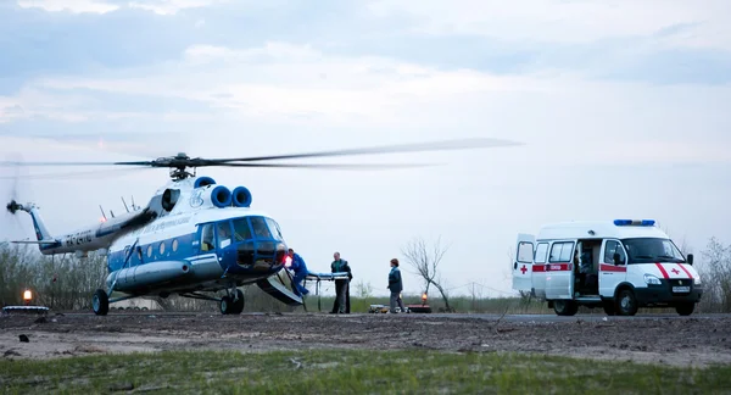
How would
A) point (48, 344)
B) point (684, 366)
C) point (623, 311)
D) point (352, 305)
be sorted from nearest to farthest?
point (684, 366), point (48, 344), point (623, 311), point (352, 305)

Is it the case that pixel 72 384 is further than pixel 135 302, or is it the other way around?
pixel 135 302

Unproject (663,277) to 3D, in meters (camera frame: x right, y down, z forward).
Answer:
(7.55, 2.02, 26.22)

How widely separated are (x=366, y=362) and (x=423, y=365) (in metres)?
1.00

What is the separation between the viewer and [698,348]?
1395 centimetres

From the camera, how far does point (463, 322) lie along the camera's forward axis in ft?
75.5

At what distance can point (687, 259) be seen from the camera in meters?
27.2

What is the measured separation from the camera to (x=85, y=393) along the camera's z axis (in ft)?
40.3

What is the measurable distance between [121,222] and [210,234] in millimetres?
6432

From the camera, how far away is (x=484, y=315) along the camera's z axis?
30.1 meters

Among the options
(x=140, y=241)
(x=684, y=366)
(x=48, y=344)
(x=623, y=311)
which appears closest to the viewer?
(x=684, y=366)

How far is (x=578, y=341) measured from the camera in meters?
15.2

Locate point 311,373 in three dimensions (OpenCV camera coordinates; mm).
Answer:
(-596, 1935, 11367)

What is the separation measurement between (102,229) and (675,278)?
62.4 feet

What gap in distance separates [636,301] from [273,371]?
54.9 feet

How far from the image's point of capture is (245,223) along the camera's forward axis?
28.7 metres

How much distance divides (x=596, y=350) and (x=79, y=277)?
38176 mm

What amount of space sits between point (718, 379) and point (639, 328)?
954 cm

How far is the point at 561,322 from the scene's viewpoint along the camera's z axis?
72.8ft

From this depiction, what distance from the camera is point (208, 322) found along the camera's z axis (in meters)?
25.1

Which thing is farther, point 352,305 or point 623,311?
point 352,305

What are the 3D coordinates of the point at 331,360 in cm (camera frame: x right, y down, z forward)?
(-40, 197, 1250)

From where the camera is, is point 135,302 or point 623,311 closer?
point 623,311
